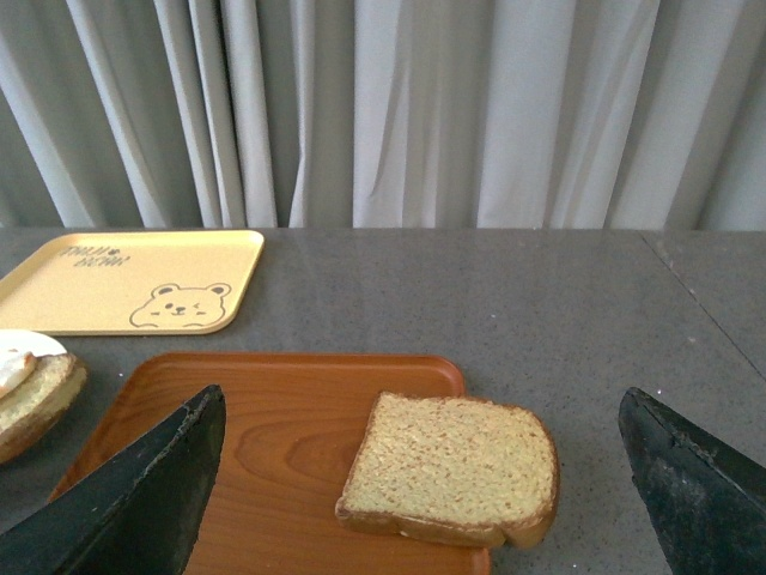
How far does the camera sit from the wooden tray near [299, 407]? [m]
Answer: Depth: 0.416 metres.
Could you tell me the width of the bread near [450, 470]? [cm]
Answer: Best guess: 14.1 centimetres.
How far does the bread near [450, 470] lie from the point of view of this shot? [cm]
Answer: About 33.2 centimetres from the camera.
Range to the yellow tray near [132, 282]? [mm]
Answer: About 594 millimetres.
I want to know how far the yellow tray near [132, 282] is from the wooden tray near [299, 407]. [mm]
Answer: I get 321 millimetres.
